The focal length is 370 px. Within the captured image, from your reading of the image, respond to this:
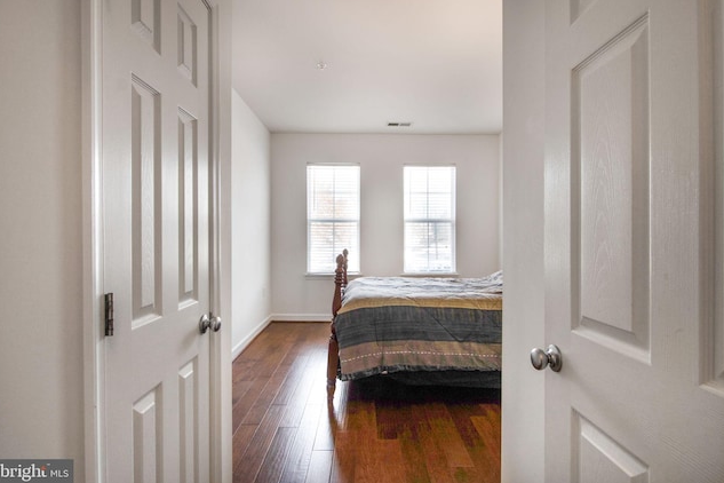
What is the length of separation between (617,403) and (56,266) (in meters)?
1.09

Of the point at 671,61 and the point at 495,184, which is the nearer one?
the point at 671,61

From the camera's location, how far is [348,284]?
4.00 m

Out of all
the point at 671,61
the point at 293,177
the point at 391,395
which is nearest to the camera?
the point at 671,61

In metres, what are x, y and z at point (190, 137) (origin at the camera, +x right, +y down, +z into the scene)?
(-0.57, -0.34, 1.21)

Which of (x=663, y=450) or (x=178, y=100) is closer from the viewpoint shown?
(x=663, y=450)

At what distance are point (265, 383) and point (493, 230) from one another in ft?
12.3

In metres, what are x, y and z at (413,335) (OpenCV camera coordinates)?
(0.36, 0.67, 2.59)

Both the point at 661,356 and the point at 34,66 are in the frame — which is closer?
the point at 661,356

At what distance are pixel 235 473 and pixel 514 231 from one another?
1.70m

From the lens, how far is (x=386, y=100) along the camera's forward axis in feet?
12.8

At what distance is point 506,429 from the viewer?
1.34 m

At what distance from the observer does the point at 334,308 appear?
3.04m

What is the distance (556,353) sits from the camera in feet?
2.83

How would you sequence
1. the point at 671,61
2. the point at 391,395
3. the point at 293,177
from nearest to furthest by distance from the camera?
the point at 671,61 → the point at 391,395 → the point at 293,177

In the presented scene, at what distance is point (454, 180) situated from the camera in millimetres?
5236

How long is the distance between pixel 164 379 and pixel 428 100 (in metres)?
3.67

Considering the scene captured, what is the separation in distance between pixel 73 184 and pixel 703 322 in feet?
3.60

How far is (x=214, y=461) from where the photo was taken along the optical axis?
53.5 inches

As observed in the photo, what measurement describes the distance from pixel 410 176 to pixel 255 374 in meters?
3.35

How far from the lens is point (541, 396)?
3.47 feet

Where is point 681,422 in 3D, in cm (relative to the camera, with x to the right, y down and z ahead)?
(46, 26, 53)

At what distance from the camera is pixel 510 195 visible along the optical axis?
1.28 metres
